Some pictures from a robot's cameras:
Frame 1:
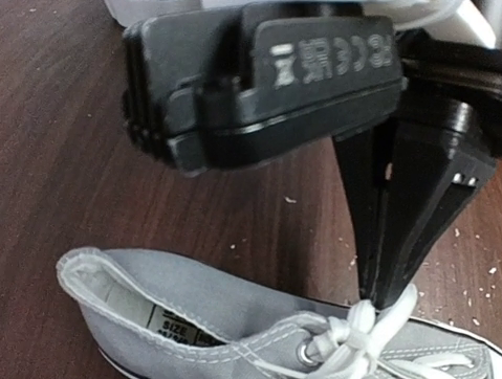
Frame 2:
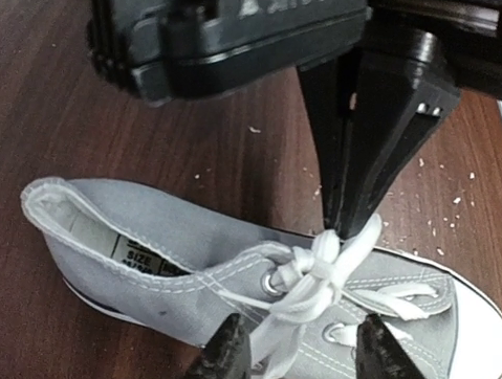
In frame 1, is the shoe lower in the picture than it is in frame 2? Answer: Yes
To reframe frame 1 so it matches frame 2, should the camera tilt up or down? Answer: Down
